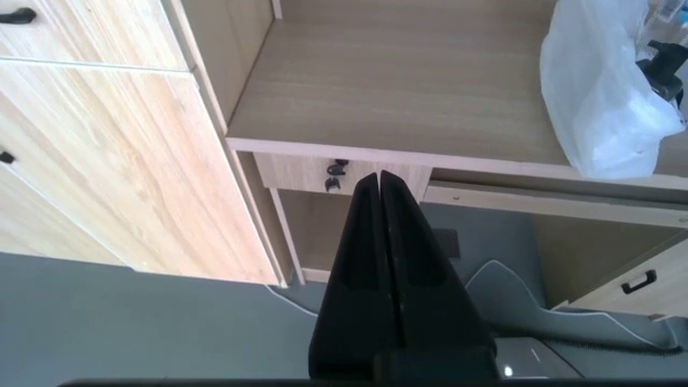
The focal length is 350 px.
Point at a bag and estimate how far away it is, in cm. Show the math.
Pixel: (597, 87)
Edge pixels: (546, 105), (644, 76)
Apparent size = √((644 − 546)² + (105 − 76)²) = 102 px
Physical size ≈ 12.9 cm
Depth = focal length × physical size ÷ apparent size = 350 × 12.9 ÷ 102 = 44.3 cm
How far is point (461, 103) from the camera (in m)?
0.559
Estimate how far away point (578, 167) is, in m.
0.468
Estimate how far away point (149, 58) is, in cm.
41.8
